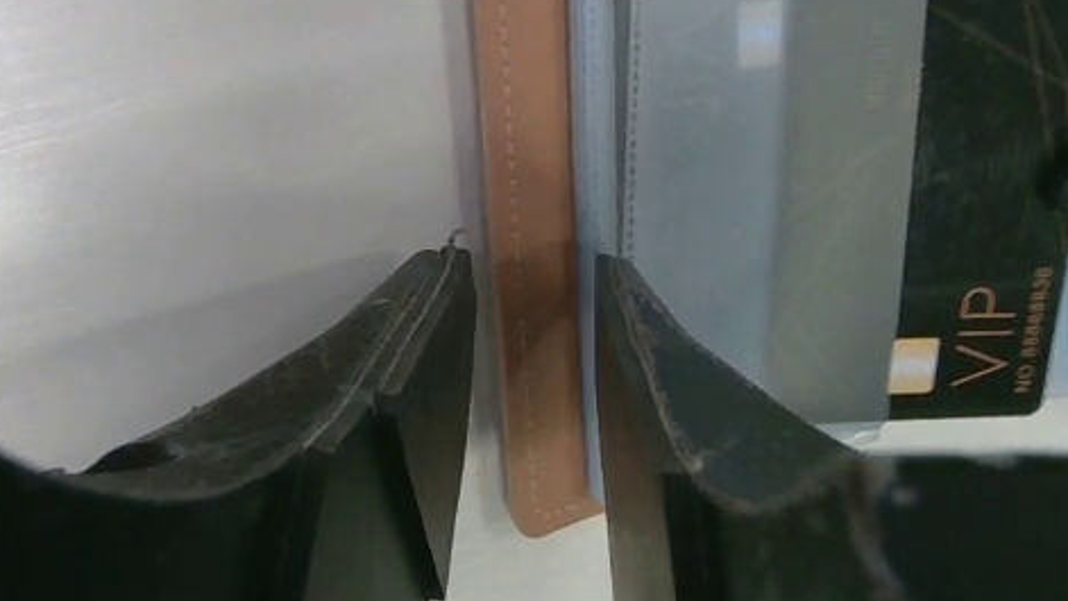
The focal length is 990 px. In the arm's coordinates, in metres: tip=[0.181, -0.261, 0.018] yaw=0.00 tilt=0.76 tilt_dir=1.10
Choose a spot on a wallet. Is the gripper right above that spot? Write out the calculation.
Wallet: pixel (527, 175)
Spot straight below the gripper: (517, 260)
Offset right in the picture ≈ 0.002 m
Offset up in the picture ≈ 0.013 m
Picture right, in the arm's axes = (cos(yaw), sin(yaw)) = (cos(0.00), sin(0.00)) = (1.000, 0.000)
Picture up, in the arm's axes = (-sin(yaw), cos(yaw)) = (0.000, 1.000)
Move = offset right * picture right + offset up * picture up = 0.002 * (1.000, 0.000) + 0.013 * (0.000, 1.000) = (0.002, 0.013) m
New position = tip + move = (0.181, -0.261) + (0.002, 0.013) = (0.183, -0.248) m
Distance to move = sqrt(0.002^2 + 0.013^2) = 0.013 m
Lined up (within 0.02 m)? 0.013 < 0.02, so yes
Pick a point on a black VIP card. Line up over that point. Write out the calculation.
Black VIP card: pixel (1001, 128)
Spot straight below the gripper: (517, 260)
Offset right in the picture ≈ 0.080 m
Offset up in the picture ≈ 0.018 m
Picture right, in the arm's axes = (cos(yaw), sin(yaw)) = (cos(0.00), sin(0.00)) = (1.000, 0.000)
Picture up, in the arm's axes = (-sin(yaw), cos(yaw)) = (0.000, 1.000)
Move = offset right * picture right + offset up * picture up = 0.080 * (1.000, 0.000) + 0.018 * (0.000, 1.000) = (0.080, 0.018) m
New position = tip + move = (0.181, -0.261) + (0.080, 0.018) = (0.261, -0.243) m
Distance to move = sqrt(0.080^2 + 0.018^2) = 0.082 m
Lined up before the move (within 0.02 m)? 0.082 >= 0.02, so no
